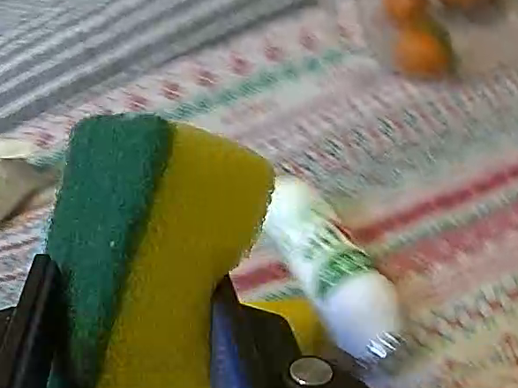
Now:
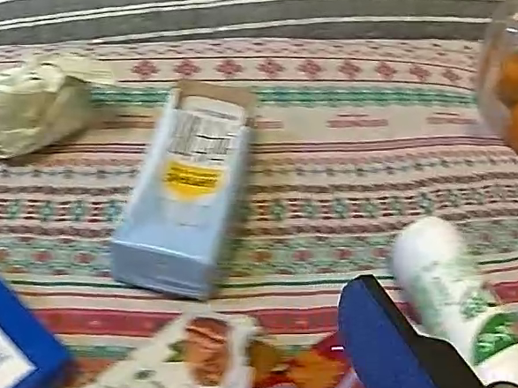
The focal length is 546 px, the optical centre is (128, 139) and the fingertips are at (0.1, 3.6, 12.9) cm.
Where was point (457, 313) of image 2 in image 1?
[294, 261]
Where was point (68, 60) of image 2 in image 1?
out of view
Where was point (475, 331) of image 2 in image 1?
[314, 269]
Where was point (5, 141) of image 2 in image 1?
out of view
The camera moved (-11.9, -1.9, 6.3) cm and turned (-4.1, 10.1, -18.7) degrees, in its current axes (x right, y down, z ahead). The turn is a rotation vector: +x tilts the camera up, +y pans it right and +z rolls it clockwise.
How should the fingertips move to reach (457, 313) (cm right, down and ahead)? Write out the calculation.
Match in image 1: (294, 261)
Lens distortion: too large to triangulate
Depth by eye ≈ 18.9 cm
Right of the camera ≈ 13.7 cm
Down from the camera ≈ 7.3 cm
From the fingertips = (right, down, depth) − fingertips = (13.7, 7.3, 18.9) − (0.1, 3.6, 12.9) = (13.6, 3.7, 6.0) cm
Would the fingertips close on that exact spot? no
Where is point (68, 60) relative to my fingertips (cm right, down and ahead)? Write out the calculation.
Match in image 1: out of view, so can't triangulate
Depth by eye ≈ 30.7 cm
Right of the camera = (x − centre x) × depth ÷ focal length = (68 − 128) × 30.7 ÷ 546 = -3.4 cm
Down from the camera = (y − centre y) × depth ÷ focal length = (60 − 139) × 30.7 ÷ 546 = -4.4 cm
From the fingertips = (right, down, depth) − fingertips = (-3.4, -4.4, 30.7) − (0.1, 3.6, 12.9) = (-3.5, -8.0, 17.8) cm
Would the fingertips close on that exact spot? no
